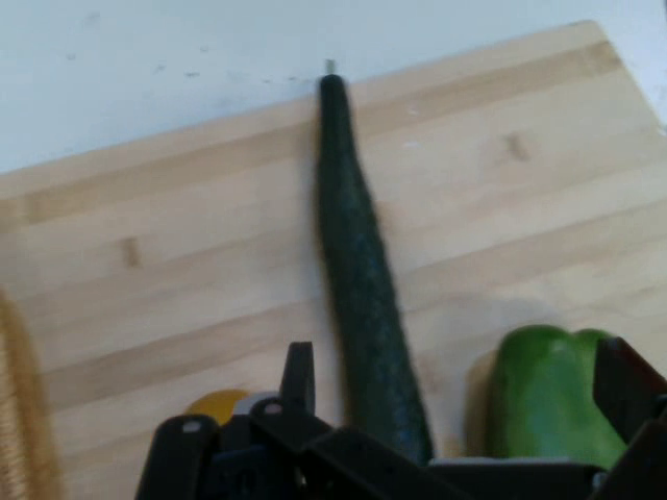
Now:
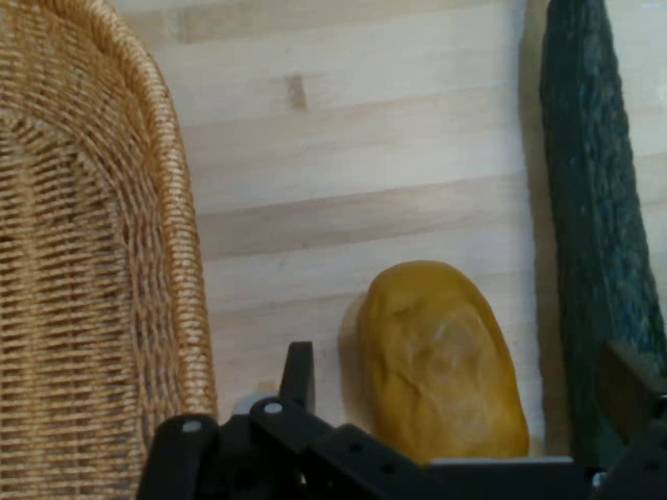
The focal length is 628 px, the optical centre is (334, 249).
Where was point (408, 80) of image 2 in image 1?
[222, 231]
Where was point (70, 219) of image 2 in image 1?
out of view
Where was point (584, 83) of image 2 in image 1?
[345, 225]
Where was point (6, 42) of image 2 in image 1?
out of view
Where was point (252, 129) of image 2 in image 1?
[94, 290]
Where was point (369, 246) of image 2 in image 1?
[198, 376]
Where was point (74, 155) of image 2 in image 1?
out of view
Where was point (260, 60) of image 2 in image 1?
[98, 230]
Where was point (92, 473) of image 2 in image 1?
out of view
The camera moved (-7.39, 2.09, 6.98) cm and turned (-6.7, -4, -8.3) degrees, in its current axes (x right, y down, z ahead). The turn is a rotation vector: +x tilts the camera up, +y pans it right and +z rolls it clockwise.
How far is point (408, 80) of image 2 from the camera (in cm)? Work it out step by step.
In image 1: (222, 231)
Lens distortion: small
Without the rotation = (222, 231) rotated by (6.7, 4, 8.3) degrees = (275, 145)
Shift in x = 275 - 408 = -133 px
Pixels from centre = 275 - 334 = -59 px
Depth = (focal length * move right - pixels from centre * move ahead) / shift = (628 * (-7.39) - (-59) * 6.98) / (-133) = (-4640.92 - (-411.82)) / (-133) = -4229.1 / (-133) = 31.8 cm
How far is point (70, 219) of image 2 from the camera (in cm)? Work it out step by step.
In image 1: out of view, so can't triangulate
Depth: about 29.8 cm
